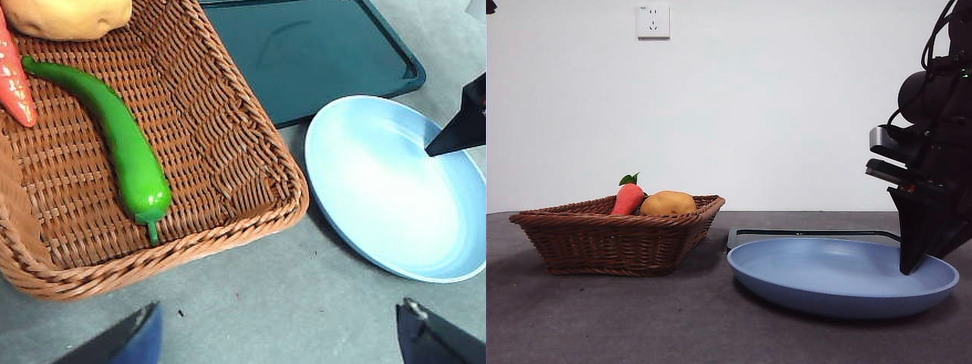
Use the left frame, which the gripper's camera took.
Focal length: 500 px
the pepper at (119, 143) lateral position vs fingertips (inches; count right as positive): -4
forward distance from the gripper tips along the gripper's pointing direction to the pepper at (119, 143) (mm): 214
